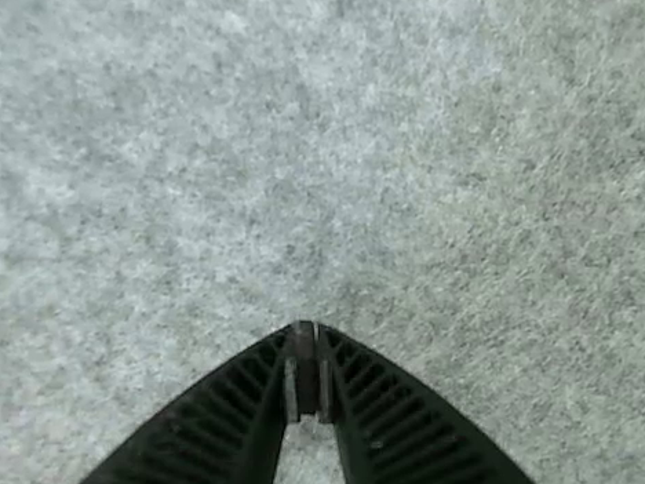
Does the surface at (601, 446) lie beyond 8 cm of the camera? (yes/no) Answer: yes
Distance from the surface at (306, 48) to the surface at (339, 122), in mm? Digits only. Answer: 16
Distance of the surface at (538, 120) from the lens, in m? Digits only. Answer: 0.141
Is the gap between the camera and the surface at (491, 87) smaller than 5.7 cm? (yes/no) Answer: no
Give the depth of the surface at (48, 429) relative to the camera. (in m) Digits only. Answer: 0.134
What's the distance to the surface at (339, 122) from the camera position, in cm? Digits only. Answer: 13.4
